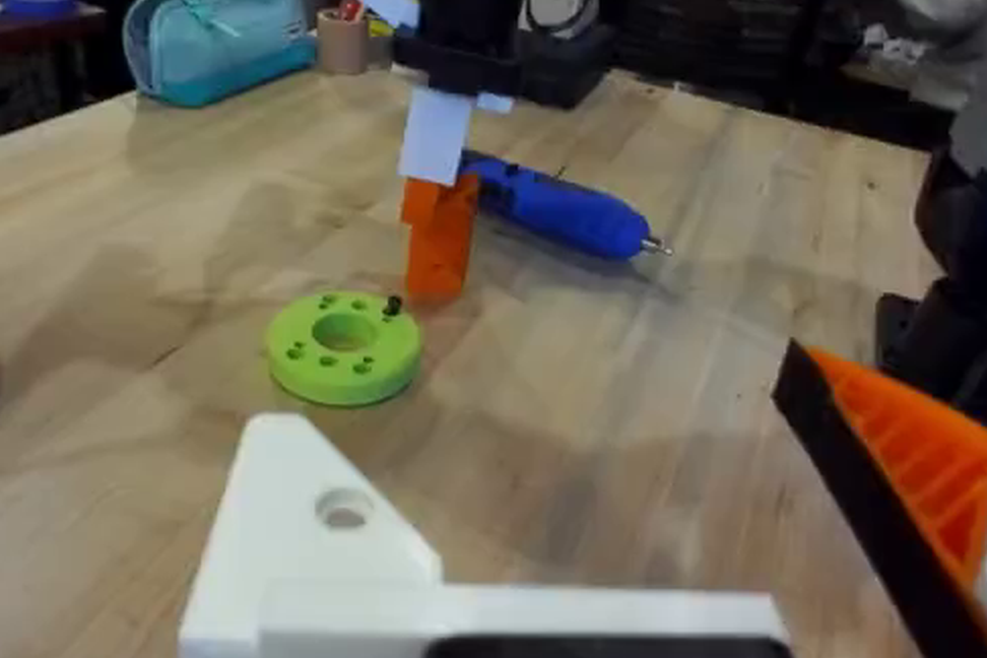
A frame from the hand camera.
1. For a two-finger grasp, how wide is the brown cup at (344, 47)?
5.8 cm
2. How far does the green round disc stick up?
2.2 cm
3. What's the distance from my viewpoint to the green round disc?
43.9 cm
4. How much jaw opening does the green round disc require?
8.4 cm
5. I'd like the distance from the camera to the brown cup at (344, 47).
84.0 cm
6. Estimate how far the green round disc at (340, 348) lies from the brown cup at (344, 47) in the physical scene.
52.2 cm
